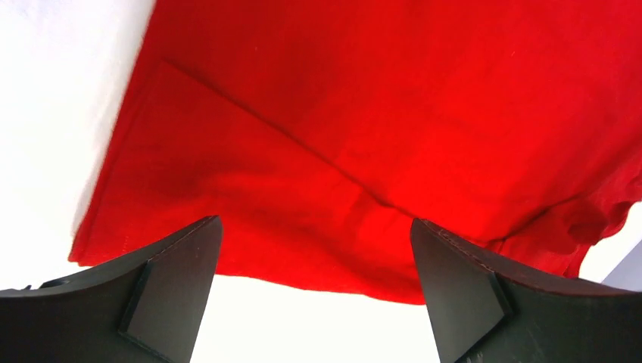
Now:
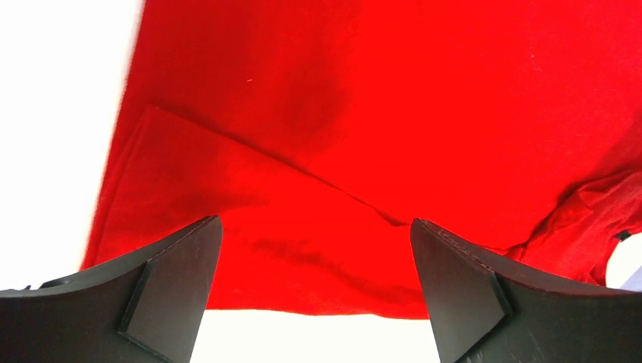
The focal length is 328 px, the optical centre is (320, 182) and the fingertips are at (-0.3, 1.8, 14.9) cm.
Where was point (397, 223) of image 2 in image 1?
[386, 204]
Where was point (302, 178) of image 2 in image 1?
[300, 150]
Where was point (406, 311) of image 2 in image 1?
[396, 294]
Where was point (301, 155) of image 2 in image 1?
[299, 127]
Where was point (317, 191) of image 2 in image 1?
[313, 165]
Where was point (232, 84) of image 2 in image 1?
[240, 51]
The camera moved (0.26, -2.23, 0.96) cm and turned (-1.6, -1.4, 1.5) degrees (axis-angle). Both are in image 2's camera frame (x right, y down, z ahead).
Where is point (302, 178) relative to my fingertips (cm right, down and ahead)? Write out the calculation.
Same point in image 1: (300, 150)
Lens distortion: small
With the camera's turn undone = (300, 150) rotated by (1.6, 1.4, -1.5) degrees = (307, 141)
Parallax in y = 141 − 178 = -37 px
Pixels from centre = 141 − 182 = -41 px
Depth = (focal length × move down − pixels from centre × move ahead) / parallax = (328 × (-2.23) − (-41) × 0.96) / (-37) = (-731.44 − (-39.36)) / (-37) = -692.08 / (-37) = 18.7 cm
Right of the camera = (x − centre x) × depth / focal length = (302 − 320) × 18.7 / 328 = -1.0 cm
Down from the camera = (y − centre y) × depth / focal length = (178 − 182) × 18.7 / 328 = -0.2 cm
Offset = (right, down, depth) − fingertips = (-1.0, -0.2, 18.7) − (-0.3, 1.8, 14.9) = (-0.7, -2.0, 3.8) cm
Is that point where the fingertips would close? no
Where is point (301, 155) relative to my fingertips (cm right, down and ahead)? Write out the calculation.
Same point in image 1: (299, 127)
Lens distortion: small
With the camera's turn undone = (299, 127) rotated by (1.6, 1.4, -1.5) degrees = (305, 118)
Parallax in y = 118 − 155 = -37 px
Pixels from centre = 118 − 182 = -64 px
Depth = (focal length × move down − pixels from centre × move ahead) / parallax = (328 × (-2.23) − (-64) × 0.96) / (-37) = (-731.44 − (-61.44)) / (-37) = -670 / (-37) = 18.1 cm
Right of the camera = (x − centre x) × depth / focal length = (301 − 320) × 18.1 / 328 = -1.0 cm
Down from the camera = (y − centre y) × depth / focal length = (155 − 182) × 18.1 / 328 = -1.5 cm
Offset = (right, down, depth) − fingertips = (-1.0, -1.5, 18.1) − (-0.3, 1.8, 14.9) = (-0.7, -3.3, 3.2) cm
Is that point where the fingertips would close? no
